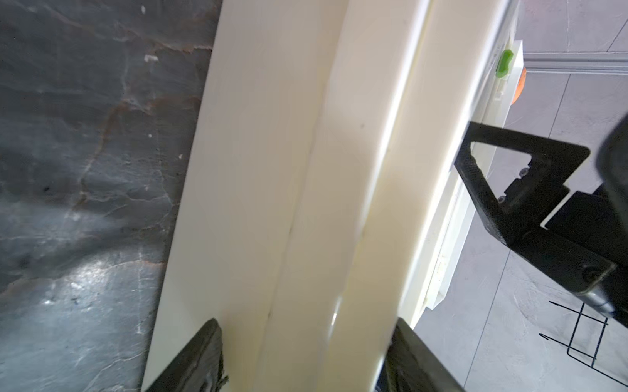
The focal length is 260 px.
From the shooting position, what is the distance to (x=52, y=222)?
0.08 m

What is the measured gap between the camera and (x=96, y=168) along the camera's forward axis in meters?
0.09

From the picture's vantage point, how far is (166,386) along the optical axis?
64 millimetres

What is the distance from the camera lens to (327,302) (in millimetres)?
75

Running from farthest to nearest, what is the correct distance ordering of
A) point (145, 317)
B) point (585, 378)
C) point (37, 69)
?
1. point (585, 378)
2. point (145, 317)
3. point (37, 69)

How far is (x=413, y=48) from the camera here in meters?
0.06

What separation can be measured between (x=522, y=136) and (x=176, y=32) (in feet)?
0.62

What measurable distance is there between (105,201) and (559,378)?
91.7 centimetres

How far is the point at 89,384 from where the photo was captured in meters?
0.10

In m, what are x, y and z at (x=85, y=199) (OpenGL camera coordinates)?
(-0.080, -0.001, -0.087)

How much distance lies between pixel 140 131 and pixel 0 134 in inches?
1.39

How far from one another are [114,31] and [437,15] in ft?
0.32

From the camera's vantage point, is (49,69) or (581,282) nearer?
(49,69)

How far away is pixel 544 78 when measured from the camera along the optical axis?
2.394ft

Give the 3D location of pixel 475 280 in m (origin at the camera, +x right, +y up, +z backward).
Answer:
(0.443, -0.215, -0.736)

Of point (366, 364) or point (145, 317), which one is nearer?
point (366, 364)

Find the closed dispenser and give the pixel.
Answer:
[274, 169]

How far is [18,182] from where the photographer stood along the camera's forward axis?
0.07 m
